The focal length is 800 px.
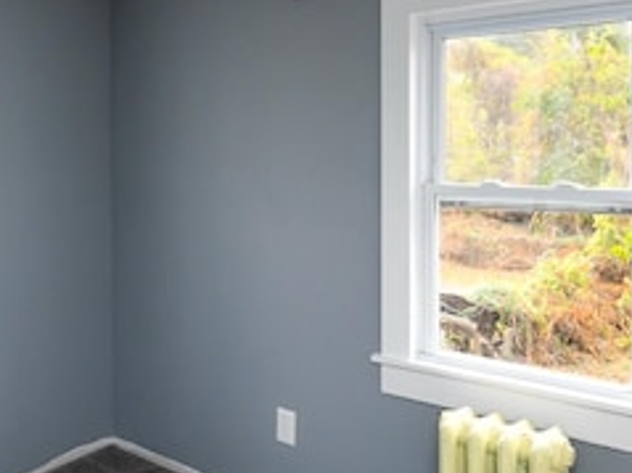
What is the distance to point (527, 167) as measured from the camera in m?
2.64

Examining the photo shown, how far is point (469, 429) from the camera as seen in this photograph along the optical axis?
250cm

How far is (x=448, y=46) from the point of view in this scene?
2.76m

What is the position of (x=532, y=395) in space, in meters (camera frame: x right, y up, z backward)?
(0.64, -0.48, -2.57)

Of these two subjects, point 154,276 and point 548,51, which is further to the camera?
point 154,276

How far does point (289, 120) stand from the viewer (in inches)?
121

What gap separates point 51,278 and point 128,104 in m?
0.87

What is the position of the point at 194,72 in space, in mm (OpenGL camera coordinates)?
(-527, 700, -3332)

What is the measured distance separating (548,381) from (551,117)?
2.70 feet

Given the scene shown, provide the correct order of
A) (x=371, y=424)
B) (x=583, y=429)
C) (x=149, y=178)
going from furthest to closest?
(x=149, y=178)
(x=371, y=424)
(x=583, y=429)

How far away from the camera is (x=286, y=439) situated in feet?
10.4

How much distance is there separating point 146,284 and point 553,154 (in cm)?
187

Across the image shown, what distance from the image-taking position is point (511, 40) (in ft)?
8.69

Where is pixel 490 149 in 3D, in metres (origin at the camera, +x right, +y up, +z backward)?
(0.55, 0.29, -2.71)

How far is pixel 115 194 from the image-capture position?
3.68m

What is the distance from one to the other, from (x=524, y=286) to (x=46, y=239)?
1.98 m

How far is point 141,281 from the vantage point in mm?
3613

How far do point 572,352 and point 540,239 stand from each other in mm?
363

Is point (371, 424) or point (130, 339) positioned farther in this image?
point (130, 339)

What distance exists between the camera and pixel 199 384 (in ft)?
11.3

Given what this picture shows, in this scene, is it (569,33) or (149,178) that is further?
(149,178)

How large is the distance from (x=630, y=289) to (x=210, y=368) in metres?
1.68

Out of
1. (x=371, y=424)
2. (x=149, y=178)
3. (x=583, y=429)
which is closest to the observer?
(x=583, y=429)
